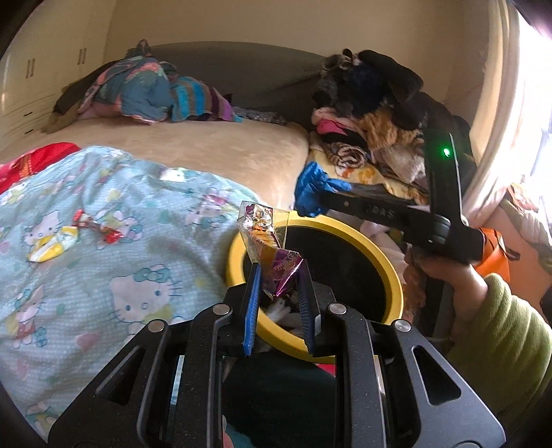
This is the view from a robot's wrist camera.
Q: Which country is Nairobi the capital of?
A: Nairobi is the capital of Kenya.
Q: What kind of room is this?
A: A bedroom
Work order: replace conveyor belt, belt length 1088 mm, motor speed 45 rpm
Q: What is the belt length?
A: The belt length is 1088 mm.
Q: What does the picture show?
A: A black gripper holds a shiny wrapper over a yellow-rimmed bin beside a bed, while a person's hand holds a black device with a crumpled blue item at its tip.
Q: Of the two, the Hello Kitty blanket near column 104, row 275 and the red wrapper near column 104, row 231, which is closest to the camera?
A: the Hello Kitty blanket
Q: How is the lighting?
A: Bright, with light from the right
